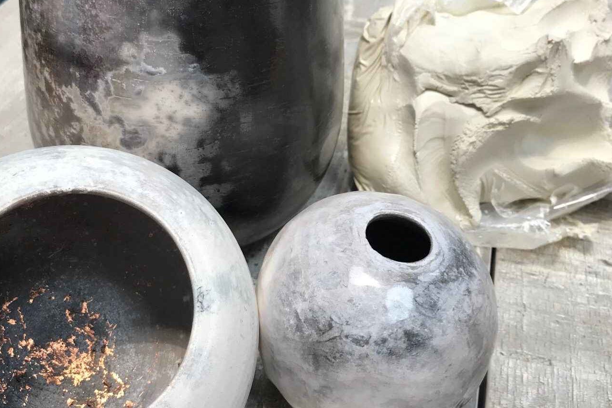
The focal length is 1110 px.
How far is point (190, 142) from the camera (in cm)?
51.6
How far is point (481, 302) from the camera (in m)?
0.483
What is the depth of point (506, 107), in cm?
58.6
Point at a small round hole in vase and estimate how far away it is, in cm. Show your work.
Location: (398, 238)
Edge pixels: (366, 227), (430, 250)
Span in pixels = sqrt((430 - 366)^2 + (250 - 227)^2) = 68 px
Physical span ≈ 3.1 cm
Depth = focal length * physical span / span in pixels = 1110 * 3.1 / 68 = 50.6 cm
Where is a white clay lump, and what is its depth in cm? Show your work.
Location: (485, 103)
Edge pixels: (350, 120), (606, 88)
Span in pixels = sqrt((606 - 350)^2 + (120 - 88)^2) = 258 px
Physical span ≈ 14.0 cm
Depth = focal length * physical span / span in pixels = 1110 * 14.0 / 258 = 60.2 cm
